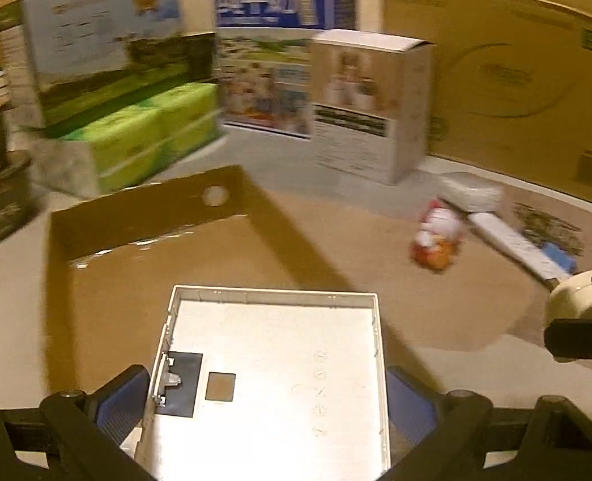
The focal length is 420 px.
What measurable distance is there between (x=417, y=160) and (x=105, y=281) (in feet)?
1.50

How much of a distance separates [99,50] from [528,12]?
58.2 cm

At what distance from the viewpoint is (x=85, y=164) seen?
0.49 meters

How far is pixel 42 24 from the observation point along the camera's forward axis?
407mm

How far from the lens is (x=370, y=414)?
0.14 metres

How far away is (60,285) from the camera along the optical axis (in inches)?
13.27

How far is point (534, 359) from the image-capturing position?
30.7cm

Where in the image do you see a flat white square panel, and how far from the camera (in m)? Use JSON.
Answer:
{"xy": [278, 380], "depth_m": 0.151}

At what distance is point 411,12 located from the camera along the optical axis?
1.751ft

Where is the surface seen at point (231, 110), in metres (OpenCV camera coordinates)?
(-0.112, -0.232, 0.726)

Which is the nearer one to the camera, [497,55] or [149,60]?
[497,55]

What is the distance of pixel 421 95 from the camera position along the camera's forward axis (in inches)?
21.35

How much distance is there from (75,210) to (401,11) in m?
0.51

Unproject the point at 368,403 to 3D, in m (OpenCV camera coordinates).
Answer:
(0.027, 0.059, 0.144)

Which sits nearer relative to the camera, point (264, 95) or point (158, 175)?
point (158, 175)

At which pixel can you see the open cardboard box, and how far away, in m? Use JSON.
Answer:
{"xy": [164, 209], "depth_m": 0.438}

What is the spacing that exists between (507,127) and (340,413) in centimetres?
55.0

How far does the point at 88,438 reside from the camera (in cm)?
7.0
